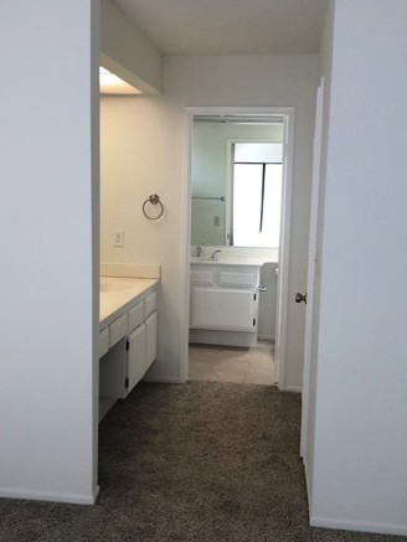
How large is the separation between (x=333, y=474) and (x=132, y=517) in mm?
913

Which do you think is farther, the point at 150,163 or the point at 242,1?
the point at 150,163

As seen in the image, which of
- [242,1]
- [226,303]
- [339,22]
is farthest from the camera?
[226,303]

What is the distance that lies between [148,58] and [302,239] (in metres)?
1.60

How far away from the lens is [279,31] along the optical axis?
3.39 m

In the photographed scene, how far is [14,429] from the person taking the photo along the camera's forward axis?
2.78 metres

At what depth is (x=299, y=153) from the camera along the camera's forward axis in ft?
13.6

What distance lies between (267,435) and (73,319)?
5.04 feet

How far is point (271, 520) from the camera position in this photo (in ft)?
8.78

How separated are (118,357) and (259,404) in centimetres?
110

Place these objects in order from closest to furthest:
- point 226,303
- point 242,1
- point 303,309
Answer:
1. point 242,1
2. point 303,309
3. point 226,303

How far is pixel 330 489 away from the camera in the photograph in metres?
2.63

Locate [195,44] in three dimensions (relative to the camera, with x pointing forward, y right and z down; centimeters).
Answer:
(375, -5, -144)

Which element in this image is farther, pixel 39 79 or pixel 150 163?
pixel 150 163

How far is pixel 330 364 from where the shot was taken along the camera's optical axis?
257cm

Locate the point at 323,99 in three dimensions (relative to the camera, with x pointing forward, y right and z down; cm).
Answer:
(286, 58, -82)

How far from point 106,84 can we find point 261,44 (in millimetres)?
1089

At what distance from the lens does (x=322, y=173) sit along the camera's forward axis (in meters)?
2.67

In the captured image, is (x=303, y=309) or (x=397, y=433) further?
(x=303, y=309)

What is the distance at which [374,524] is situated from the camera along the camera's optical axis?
2609mm

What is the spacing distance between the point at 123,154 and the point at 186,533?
8.92ft

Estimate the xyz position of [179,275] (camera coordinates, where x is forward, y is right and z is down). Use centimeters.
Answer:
(438, -18, 4)

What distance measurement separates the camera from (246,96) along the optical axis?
13.5ft
